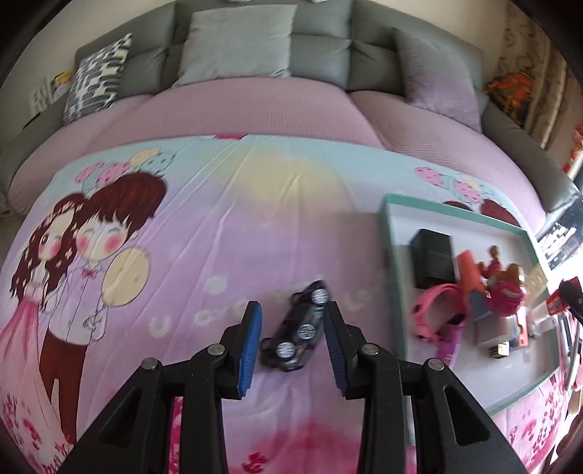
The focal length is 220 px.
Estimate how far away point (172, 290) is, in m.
0.172
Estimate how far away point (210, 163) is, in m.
0.268
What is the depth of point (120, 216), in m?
0.207
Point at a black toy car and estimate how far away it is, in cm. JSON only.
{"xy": [286, 351], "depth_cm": 13.1}
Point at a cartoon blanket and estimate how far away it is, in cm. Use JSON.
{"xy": [146, 247], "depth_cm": 19.2}
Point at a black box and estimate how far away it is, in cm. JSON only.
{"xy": [430, 247], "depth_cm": 17.6}
